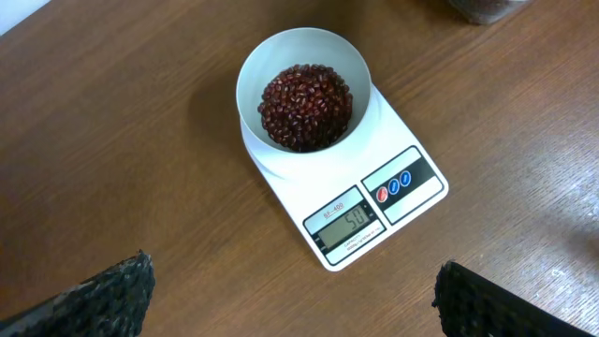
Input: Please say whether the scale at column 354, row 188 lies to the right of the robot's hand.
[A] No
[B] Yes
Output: B
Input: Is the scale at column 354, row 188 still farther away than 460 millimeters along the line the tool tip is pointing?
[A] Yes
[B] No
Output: B
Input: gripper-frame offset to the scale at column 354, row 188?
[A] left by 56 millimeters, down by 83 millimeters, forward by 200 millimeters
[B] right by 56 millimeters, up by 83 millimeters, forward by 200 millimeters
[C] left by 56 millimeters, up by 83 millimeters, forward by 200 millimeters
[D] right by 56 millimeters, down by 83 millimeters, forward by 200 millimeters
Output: D
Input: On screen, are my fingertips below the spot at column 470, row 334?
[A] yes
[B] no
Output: B
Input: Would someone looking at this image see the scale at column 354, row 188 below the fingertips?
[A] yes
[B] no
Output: B
